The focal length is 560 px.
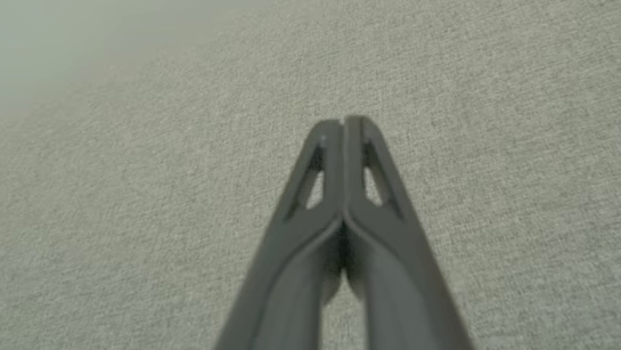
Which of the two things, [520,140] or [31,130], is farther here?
[31,130]

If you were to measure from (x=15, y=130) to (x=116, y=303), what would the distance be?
280mm

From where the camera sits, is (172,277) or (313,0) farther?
(313,0)

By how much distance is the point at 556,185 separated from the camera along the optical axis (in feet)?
0.670

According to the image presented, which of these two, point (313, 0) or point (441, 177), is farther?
point (313, 0)

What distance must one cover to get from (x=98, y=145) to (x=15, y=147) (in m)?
0.114

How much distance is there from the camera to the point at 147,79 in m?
0.419

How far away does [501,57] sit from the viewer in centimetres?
25.5

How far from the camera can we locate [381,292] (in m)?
0.074

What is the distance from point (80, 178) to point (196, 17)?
51.4 cm

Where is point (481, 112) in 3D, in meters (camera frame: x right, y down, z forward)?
(0.074, -0.027, 0.241)

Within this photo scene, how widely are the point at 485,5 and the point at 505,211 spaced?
0.132m

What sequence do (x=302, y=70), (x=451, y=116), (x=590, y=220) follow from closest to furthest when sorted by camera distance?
(x=590, y=220) < (x=451, y=116) < (x=302, y=70)

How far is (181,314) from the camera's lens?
9.75 inches

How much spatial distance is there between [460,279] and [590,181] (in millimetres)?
57

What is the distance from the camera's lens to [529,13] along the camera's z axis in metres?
0.268

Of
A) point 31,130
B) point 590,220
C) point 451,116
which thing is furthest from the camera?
point 31,130

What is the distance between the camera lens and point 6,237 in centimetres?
35.2

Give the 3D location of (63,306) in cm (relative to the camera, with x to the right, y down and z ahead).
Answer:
(-11.9, 6.2, 28.5)

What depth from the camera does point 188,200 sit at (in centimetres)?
29.2

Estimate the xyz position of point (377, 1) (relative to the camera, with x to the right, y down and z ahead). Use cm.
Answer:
(4.2, -10.8, 34.3)

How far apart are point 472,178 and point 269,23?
21.9 centimetres

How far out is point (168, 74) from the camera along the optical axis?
409 mm
